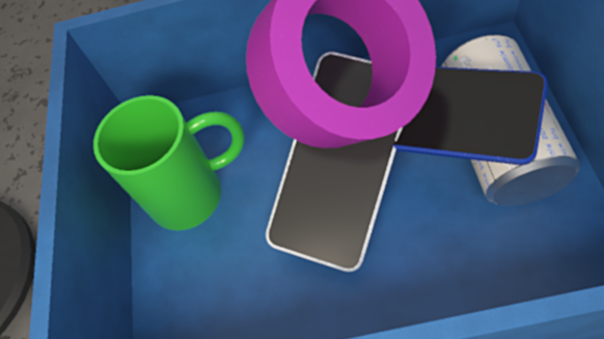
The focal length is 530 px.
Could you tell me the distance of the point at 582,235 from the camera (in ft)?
1.312

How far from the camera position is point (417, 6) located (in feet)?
1.149

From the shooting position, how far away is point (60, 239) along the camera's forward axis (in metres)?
0.335

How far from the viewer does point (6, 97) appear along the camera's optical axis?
0.560 metres

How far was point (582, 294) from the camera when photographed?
268mm

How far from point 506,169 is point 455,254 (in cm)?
7.8

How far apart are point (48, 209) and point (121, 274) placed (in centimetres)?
9.9

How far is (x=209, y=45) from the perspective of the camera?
0.461m

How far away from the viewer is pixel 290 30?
0.314m

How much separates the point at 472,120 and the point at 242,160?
0.200 metres

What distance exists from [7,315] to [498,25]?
49.8 centimetres

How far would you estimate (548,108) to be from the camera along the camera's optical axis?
1.288 ft

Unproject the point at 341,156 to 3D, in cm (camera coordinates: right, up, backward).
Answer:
(3.0, 1.0, -39.8)

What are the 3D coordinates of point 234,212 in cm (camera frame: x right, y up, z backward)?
(-5.8, -3.6, -45.1)

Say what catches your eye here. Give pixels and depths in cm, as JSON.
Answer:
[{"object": "mug", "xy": [180, 173], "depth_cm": 38.7}, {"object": "phone", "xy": [478, 116], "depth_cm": 37.8}]
